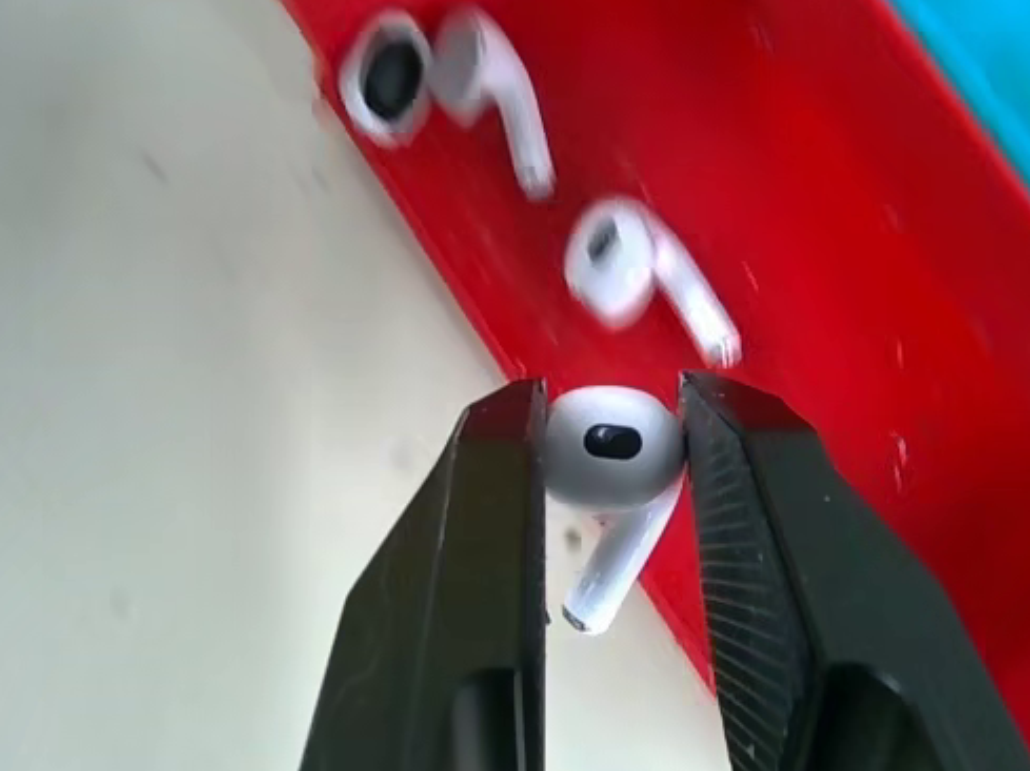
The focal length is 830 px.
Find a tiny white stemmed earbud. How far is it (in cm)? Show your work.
Location: (626, 251)
Endpoints: (620, 328), (690, 258)
Size in pixels = √((690 - 620)² + (328 - 258)²) = 99 px
Real size ≈ 1.9 cm
Distance = focal length × real size / size in pixels = 830 × 1.9 / 99 = 15.9 cm
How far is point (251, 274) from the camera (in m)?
0.174
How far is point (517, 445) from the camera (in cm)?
8.0
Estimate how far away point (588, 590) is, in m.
0.117
